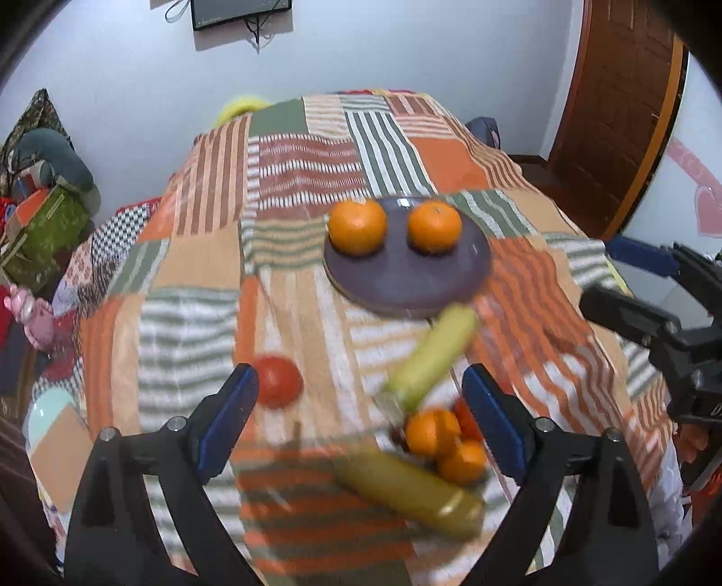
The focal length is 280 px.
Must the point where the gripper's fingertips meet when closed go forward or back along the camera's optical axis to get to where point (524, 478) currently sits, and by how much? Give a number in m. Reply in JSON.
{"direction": "back", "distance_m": 0.078}

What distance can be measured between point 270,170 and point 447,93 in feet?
4.389

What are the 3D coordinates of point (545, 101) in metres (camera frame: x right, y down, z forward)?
(1.338, -1.380, 1.317)

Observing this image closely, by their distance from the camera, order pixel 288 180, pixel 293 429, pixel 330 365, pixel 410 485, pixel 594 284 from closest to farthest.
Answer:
pixel 594 284
pixel 410 485
pixel 293 429
pixel 330 365
pixel 288 180

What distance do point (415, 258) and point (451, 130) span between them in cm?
40.0

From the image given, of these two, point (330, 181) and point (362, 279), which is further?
point (330, 181)

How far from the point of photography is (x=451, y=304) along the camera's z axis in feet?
0.848

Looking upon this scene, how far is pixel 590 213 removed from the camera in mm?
1440

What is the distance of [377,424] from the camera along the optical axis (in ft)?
0.652

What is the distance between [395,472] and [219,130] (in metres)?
0.577

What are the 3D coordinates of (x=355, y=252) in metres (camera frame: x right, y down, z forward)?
(-0.007, -0.043, 0.305)

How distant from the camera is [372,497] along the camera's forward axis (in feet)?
0.472

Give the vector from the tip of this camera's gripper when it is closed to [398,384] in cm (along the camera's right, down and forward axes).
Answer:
(2.7, 3.3, 6.0)

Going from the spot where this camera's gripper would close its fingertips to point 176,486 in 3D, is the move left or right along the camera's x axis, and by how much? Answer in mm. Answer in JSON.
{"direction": "left", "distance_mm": 44}

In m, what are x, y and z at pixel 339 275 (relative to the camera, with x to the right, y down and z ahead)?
(-0.024, -0.016, 0.290)

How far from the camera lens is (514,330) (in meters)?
0.236

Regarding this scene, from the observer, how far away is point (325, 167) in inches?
16.81

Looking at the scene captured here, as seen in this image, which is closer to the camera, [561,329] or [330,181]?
[561,329]

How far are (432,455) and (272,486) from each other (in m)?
0.116

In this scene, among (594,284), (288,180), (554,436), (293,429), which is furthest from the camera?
(288,180)

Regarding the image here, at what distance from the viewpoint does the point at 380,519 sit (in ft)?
0.461

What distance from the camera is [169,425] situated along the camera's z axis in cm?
6.3

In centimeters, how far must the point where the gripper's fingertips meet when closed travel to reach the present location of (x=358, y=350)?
10.5

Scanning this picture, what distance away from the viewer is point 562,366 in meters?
0.205

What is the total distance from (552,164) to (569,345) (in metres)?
2.215

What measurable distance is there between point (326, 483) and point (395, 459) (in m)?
0.054

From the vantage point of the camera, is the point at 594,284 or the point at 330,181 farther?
the point at 330,181
